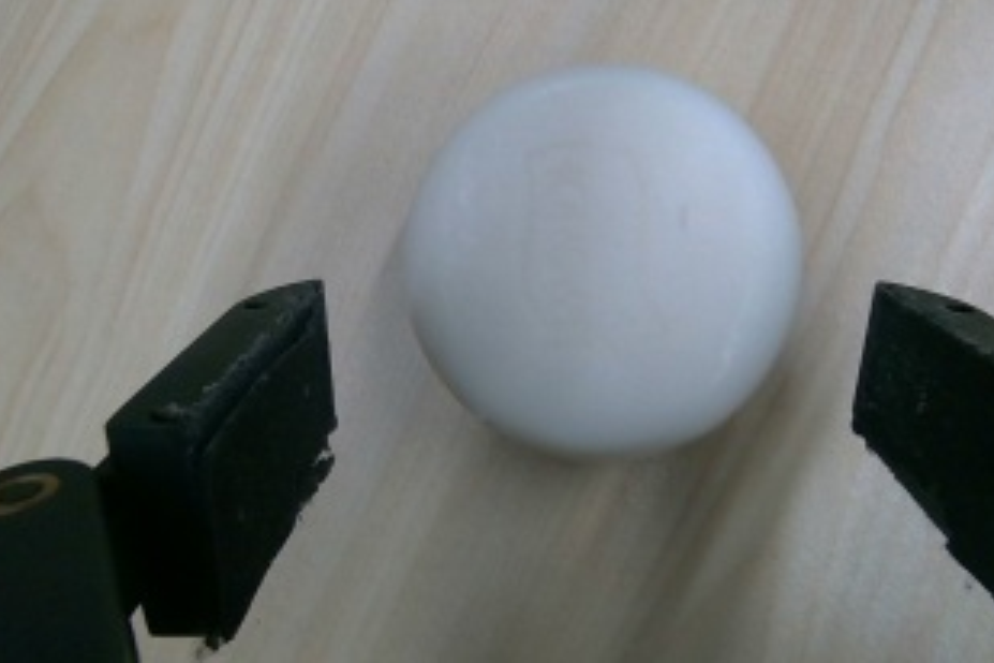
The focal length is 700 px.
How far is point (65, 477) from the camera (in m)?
0.06
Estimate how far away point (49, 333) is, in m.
0.16
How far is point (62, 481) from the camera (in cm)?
6.4
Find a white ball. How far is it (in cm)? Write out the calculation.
Pixel: (603, 259)
Edges: (530, 443), (676, 79)
Size in pixels = sqrt((676 - 530)^2 + (443 - 79)^2) = 392 px
True size ≈ 6.1 cm
Depth = focal length * true size / size in pixels = 700 * 6.1 / 392 = 10.9 cm
